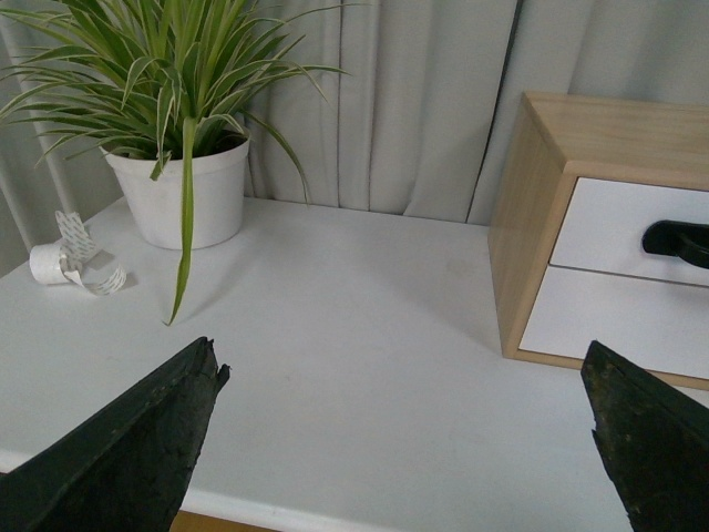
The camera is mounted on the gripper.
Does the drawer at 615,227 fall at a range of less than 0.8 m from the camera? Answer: Yes
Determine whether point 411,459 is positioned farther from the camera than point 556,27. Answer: No
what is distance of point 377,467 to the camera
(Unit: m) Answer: Approximately 0.347 m
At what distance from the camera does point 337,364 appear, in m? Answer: Approximately 0.440 m
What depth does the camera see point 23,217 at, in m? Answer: Approximately 0.746 m
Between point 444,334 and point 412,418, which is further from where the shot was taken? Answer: Point 444,334
